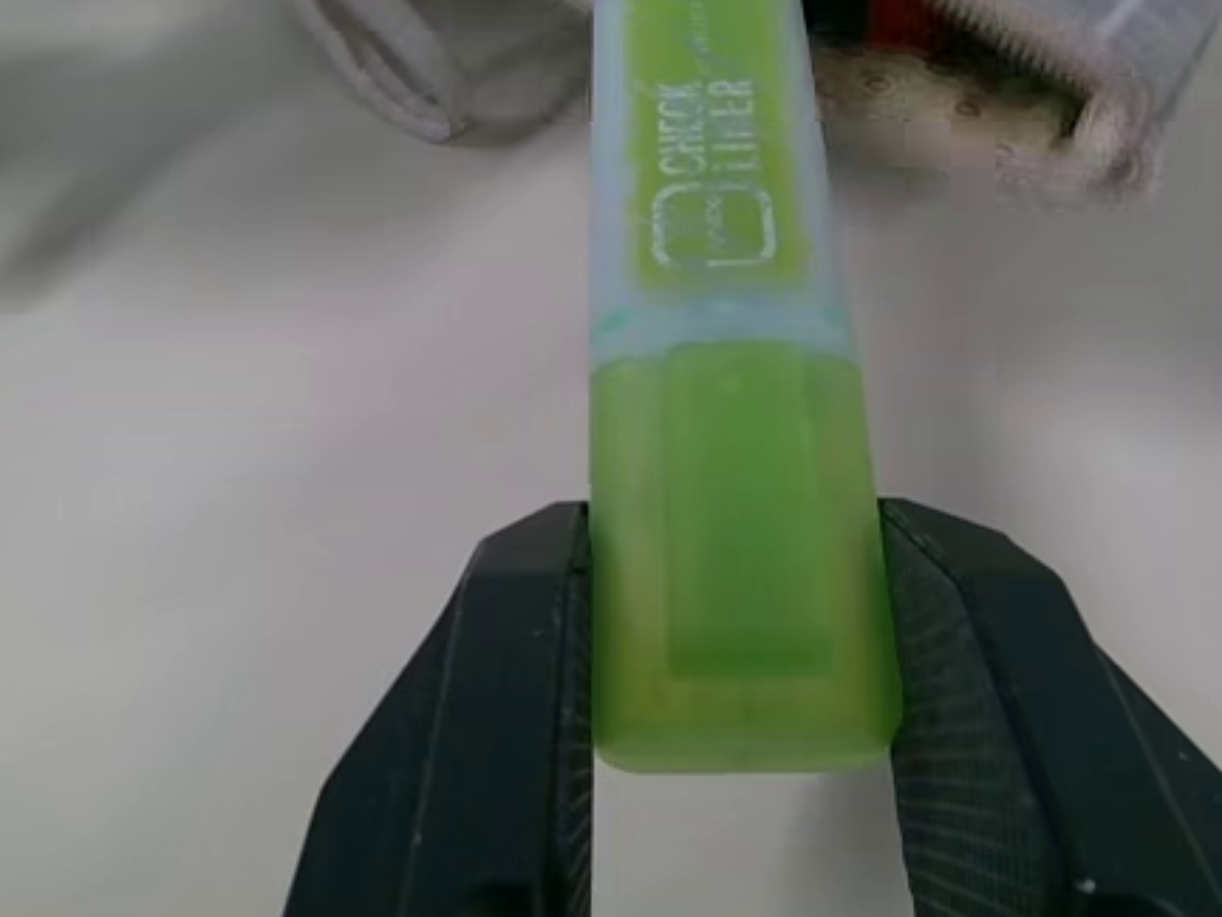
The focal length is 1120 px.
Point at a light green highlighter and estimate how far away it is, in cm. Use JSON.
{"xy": [725, 295], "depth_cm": 10.2}
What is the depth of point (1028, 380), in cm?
19.3
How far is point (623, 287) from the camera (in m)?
0.10
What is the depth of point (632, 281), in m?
0.10
